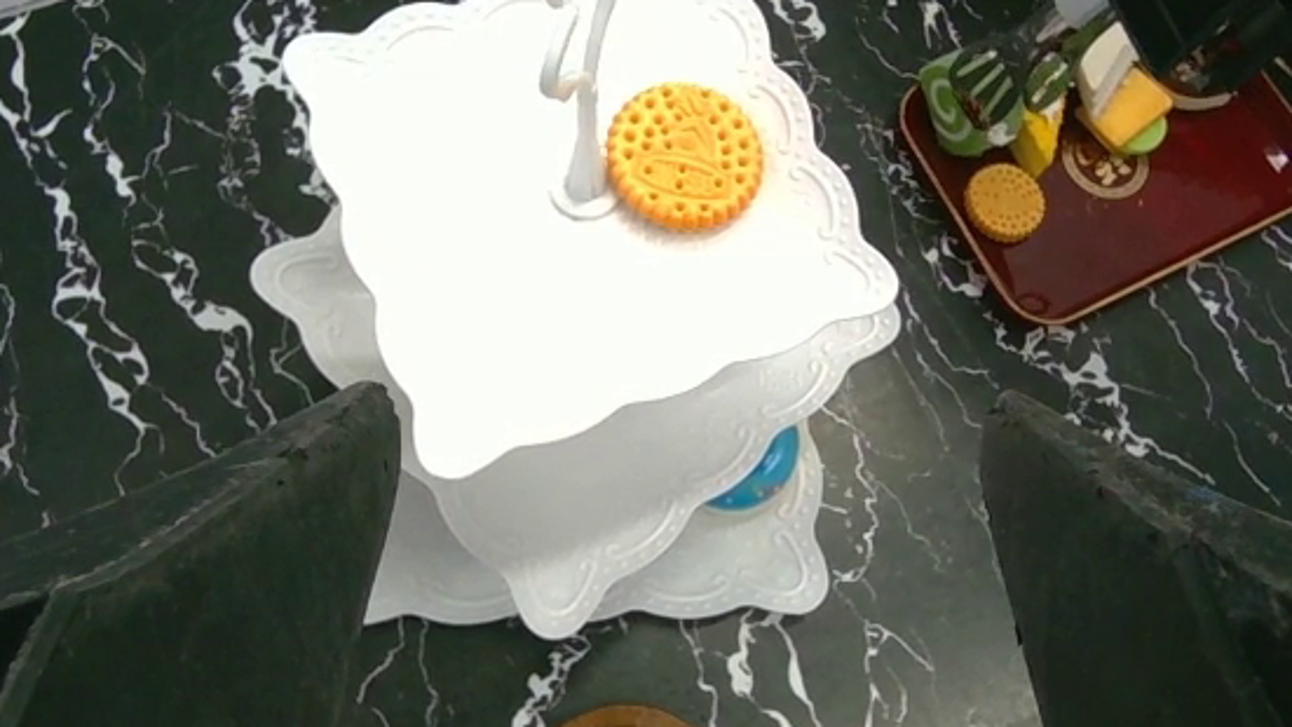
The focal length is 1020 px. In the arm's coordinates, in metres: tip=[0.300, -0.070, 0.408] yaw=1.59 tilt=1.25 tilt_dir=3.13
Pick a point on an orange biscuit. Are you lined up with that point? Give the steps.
Orange biscuit: pixel (681, 130)
Where the gripper would land if it went straight down: (621, 569)
Error right in the image: about 0.009 m
Error up in the image: about 0.118 m
Image right, in the arm's axes = (cos(yaw), sin(yaw)) = (cos(1.59), sin(1.59)) = (-0.019, 1.000)
Image up, in the arm's axes = (-sin(yaw), cos(yaw)) = (-1.000, -0.019)
Move = error right * image right + error up * image up = 0.009 * (-0.019, 1.000) + 0.118 * (-1.000, -0.019) = (-0.118, 0.007) m
Target = tip + move = (0.300, -0.070) + (-0.118, 0.007) = (0.182, -0.063) m
Distance to move = sqrt((-0.118)^2 + 0.007^2) = 0.118 m
Lined up (within 0.02 m)? 0.118 >= 0.02, so no
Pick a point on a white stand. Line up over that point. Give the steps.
White stand: pixel (599, 352)
Where the gripper would land if it went straight down: (621, 569)
Error right in the image: about -0.013 m
Error up in the image: about 0.047 m
Image right, in the arm's axes = (cos(yaw), sin(yaw)) = (cos(1.59), sin(1.59)) = (-0.019, 1.000)
Image up, in the arm's axes = (-sin(yaw), cos(yaw)) = (-1.000, -0.019)
Move = error right * image right + error up * image up = -0.013 * (-0.019, 1.000) + 0.047 * (-1.000, -0.019) = (-0.047, -0.014) m
Target = tip + move = (0.300, -0.070) + (-0.047, -0.014) = (0.253, -0.084) m
Distance to move = sqrt((-0.047)^2 + (-0.014)^2) = 0.049 m
Lined up before the move (within 0.02 m)? 0.049 >= 0.02, so no
